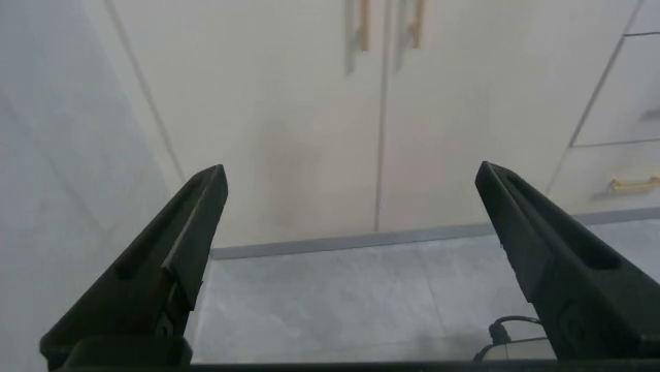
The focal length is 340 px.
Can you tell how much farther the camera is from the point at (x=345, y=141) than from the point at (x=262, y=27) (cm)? 14 centimeters
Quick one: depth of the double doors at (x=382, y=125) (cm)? 64 centimeters
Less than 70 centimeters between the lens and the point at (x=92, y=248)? yes
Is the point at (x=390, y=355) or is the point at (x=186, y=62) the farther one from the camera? the point at (x=390, y=355)
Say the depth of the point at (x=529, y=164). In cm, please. 74 centimeters
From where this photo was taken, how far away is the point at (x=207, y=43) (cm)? 52 centimeters
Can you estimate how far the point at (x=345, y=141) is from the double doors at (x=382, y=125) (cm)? 7 centimeters
